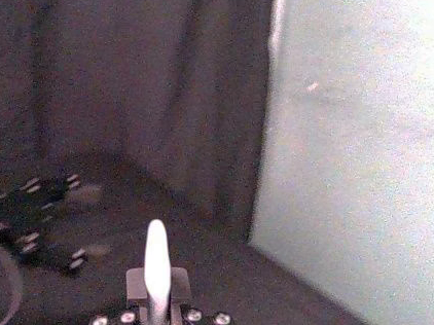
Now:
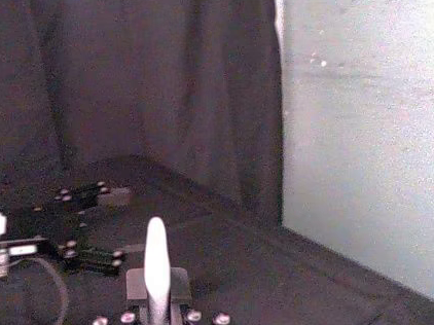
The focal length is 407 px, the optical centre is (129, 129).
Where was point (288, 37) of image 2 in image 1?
[281, 55]
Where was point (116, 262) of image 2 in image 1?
[78, 261]
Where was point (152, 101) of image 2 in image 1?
[138, 100]
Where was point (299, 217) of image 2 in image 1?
[268, 236]
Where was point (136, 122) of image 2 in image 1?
[118, 120]
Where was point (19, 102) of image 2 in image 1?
[0, 82]
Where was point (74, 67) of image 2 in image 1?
[63, 54]
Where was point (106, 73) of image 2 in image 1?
[94, 65]
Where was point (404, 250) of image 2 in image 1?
[366, 281]
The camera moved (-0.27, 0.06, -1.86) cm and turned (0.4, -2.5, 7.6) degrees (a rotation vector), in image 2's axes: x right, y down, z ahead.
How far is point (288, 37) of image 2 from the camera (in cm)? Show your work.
Same point in image 1: (281, 55)
Lens distortion: small
Corrected for the turn = (281, 55) rotated by (-0.4, 2.5, -7.6) degrees = (290, 36)
Disparity in x = 290 − 288 = 2 px, too small to triangulate
Depth by eye ≈ 84.9 cm
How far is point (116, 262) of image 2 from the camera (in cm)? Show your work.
Same point in image 1: (78, 261)
Lens distortion: small
Corrected for the turn = (78, 261) rotated by (-0.4, 2.5, -7.6) degrees = (114, 268)
Disparity in y = 268 − 262 = 6 px, too small to triangulate
Depth by eye ≈ 36.4 cm
